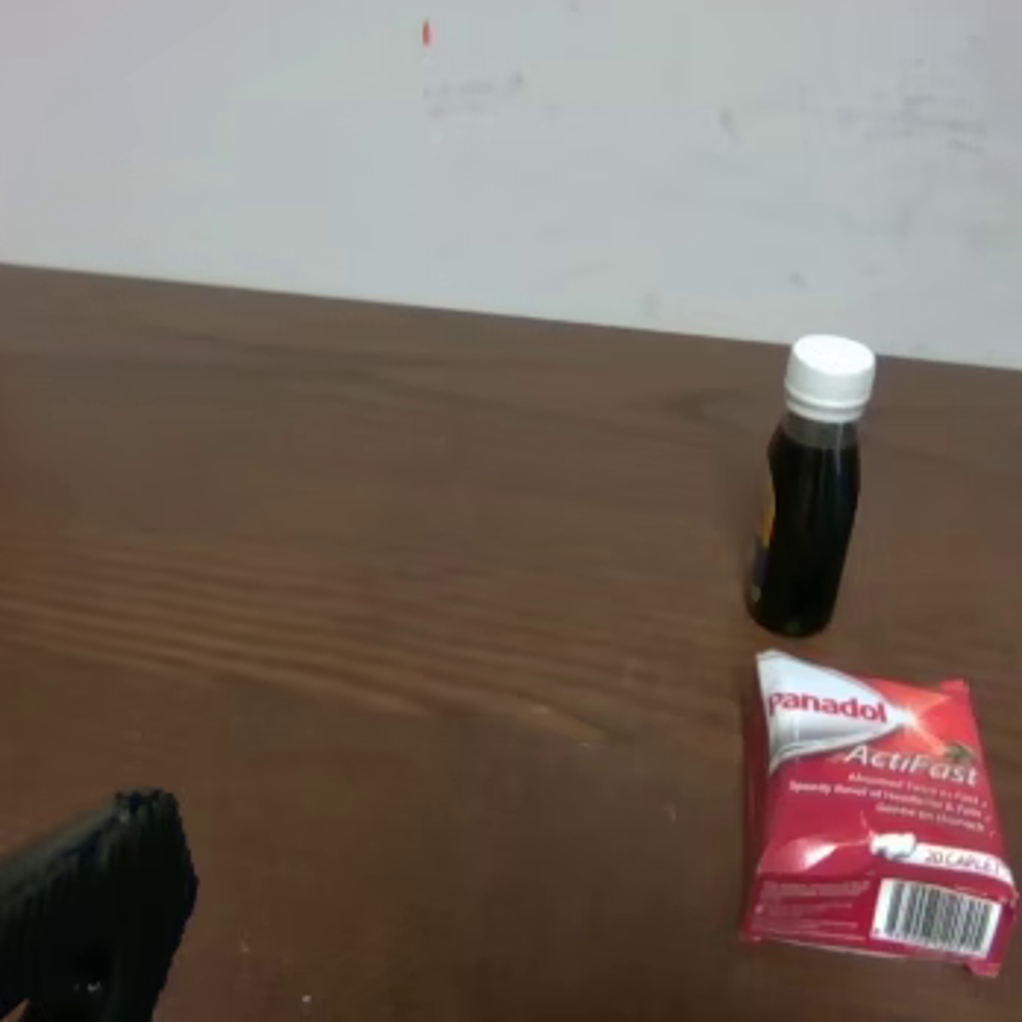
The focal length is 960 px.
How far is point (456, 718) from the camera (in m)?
0.327
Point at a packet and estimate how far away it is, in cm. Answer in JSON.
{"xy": [882, 876], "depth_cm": 24.9}
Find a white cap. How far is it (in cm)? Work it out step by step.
Pixel: (829, 365)
Edge pixels: (787, 370), (871, 387)
Apparent size = √((871 - 787)² + (387 - 370)²) = 86 px
True size ≈ 2.8 cm
Distance from the camera = focal length × true size / apparent size = 960 × 2.8 / 86 = 31.3 cm
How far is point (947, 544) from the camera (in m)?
0.428
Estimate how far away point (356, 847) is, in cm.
28.3
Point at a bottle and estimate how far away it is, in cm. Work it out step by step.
Pixel: (803, 538)
Edge pixels: (769, 479), (856, 492)
Apparent size = √((856 - 769)² + (492 - 479)²) = 88 px
True size ≈ 3.1 cm
Distance from the camera = focal length × true size / apparent size = 960 × 3.1 / 88 = 33.8 cm
